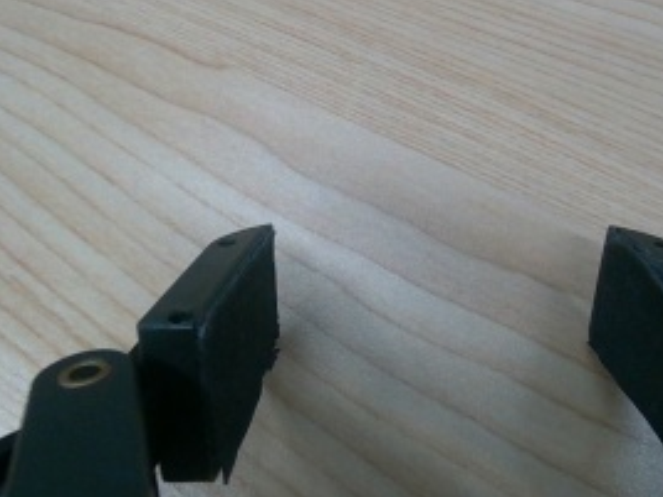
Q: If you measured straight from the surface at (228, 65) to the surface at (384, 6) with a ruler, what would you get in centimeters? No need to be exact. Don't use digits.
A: Five centimetres
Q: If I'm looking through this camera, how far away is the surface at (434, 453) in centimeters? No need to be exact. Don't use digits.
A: Ten centimetres
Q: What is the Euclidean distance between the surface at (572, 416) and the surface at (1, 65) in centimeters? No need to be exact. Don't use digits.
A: Seventeen centimetres
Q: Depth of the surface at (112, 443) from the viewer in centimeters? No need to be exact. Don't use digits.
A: Six centimetres
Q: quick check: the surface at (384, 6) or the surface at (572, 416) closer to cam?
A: The surface at (572, 416)
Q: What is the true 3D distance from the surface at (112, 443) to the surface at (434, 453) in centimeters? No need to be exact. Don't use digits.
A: Six centimetres
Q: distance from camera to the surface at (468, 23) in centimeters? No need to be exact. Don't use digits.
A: Fifteen centimetres
